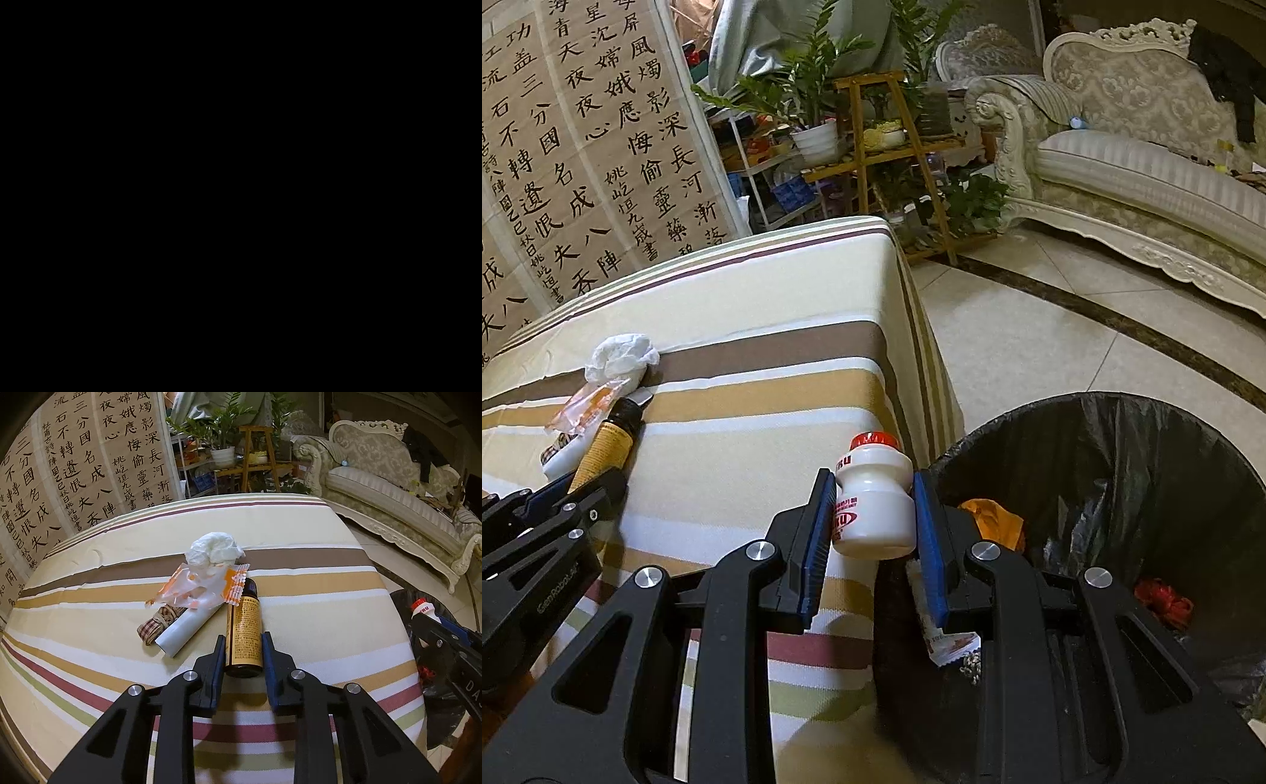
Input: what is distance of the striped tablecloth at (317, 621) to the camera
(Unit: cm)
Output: around 13.1 centimeters
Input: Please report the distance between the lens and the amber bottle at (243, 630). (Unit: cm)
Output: around 11.0 centimeters
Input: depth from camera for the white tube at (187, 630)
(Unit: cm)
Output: around 12.2 centimeters
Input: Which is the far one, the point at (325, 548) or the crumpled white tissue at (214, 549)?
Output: the point at (325, 548)
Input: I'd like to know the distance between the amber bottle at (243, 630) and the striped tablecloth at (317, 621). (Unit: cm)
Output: around 5.9 centimeters
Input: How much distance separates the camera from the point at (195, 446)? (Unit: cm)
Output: around 107.6 centimeters
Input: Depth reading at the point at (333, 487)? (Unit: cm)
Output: around 111.7 centimeters
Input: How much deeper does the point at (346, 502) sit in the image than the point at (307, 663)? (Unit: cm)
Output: around 103.9 centimeters
